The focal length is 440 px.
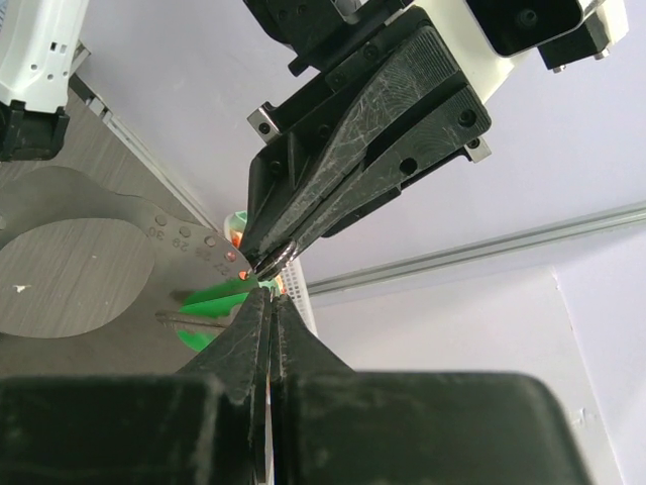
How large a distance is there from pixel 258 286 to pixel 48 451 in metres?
0.127

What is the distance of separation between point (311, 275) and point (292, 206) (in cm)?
96.2

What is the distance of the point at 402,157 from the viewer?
0.192 meters

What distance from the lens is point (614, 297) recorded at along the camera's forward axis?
33.76 inches

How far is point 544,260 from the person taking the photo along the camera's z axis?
93.3 cm

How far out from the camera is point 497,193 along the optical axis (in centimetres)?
88.0

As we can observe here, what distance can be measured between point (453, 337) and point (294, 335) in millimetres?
876

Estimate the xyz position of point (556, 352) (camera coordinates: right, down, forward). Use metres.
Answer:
(0.419, 0.198, 0.827)

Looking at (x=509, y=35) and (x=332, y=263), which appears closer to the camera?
(x=509, y=35)

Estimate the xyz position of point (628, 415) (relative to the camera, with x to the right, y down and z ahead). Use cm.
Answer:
(52.4, 29.9, 80.0)

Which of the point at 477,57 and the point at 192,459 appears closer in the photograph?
the point at 192,459

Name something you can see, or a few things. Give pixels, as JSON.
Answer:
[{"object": "keyring", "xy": [59, 194]}]

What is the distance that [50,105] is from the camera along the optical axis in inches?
16.50

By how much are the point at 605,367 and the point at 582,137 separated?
16.18 inches

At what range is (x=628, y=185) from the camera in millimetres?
847

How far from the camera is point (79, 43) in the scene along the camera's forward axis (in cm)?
68.3

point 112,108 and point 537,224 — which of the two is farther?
point 537,224

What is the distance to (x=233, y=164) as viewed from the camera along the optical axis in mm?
863
